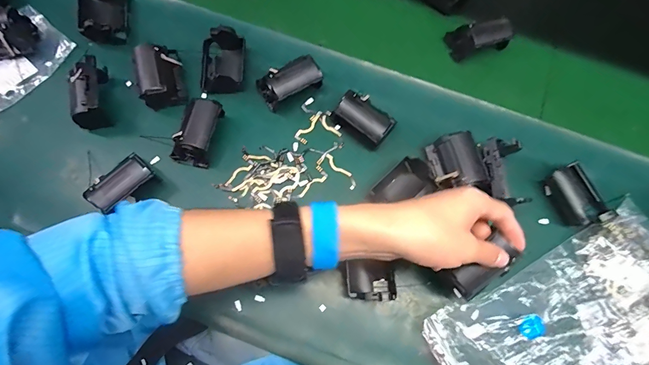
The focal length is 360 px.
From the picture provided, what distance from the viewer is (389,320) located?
378 millimetres

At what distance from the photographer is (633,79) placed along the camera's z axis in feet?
1.583

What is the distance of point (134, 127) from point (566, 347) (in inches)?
20.98

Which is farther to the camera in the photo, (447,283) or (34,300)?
(447,283)

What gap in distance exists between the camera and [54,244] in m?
0.233

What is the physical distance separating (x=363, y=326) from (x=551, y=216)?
10.02 inches

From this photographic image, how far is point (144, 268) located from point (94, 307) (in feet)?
0.121

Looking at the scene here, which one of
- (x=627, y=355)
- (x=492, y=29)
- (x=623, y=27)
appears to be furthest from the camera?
(x=623, y=27)

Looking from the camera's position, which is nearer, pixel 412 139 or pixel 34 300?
pixel 34 300

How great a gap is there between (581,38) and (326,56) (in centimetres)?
82.6

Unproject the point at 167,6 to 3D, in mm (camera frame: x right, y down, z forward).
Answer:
(-208, -232, 474)

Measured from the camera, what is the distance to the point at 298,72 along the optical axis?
16.48 inches

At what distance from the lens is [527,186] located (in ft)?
1.419

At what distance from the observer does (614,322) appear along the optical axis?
37.6 cm

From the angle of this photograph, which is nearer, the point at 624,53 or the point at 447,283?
the point at 447,283

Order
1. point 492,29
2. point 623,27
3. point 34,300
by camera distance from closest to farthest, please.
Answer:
point 34,300 < point 492,29 < point 623,27

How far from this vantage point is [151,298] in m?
0.237

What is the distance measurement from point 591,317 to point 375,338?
0.226m

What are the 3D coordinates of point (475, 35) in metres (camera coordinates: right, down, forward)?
(0.187, -0.182, 0.457)

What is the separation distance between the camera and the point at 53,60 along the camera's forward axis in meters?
0.442

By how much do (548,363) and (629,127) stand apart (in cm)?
32.0

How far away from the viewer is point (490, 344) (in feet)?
1.206

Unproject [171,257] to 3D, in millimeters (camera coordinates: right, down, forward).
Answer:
(-106, 52, 244)
